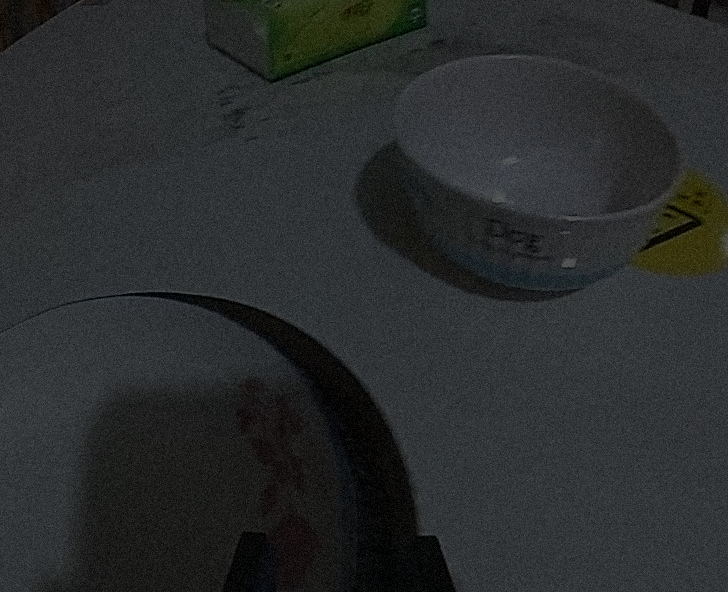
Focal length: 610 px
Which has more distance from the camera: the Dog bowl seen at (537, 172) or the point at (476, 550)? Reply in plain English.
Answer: The Dog bowl seen at (537, 172) lies farther out.
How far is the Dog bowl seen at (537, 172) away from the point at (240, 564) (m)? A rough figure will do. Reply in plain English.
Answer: Somewhere around 0.24 m.
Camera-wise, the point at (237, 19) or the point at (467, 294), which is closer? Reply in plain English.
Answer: The point at (467, 294) is in front.
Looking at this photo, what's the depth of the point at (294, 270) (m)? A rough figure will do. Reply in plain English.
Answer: Looks like 0.27 m.
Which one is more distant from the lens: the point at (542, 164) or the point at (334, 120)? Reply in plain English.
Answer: That's the point at (334, 120).
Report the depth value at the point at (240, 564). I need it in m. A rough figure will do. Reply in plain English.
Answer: Its depth is about 0.10 m.
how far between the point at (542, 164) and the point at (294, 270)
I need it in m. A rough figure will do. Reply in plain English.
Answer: That's roughly 0.13 m.
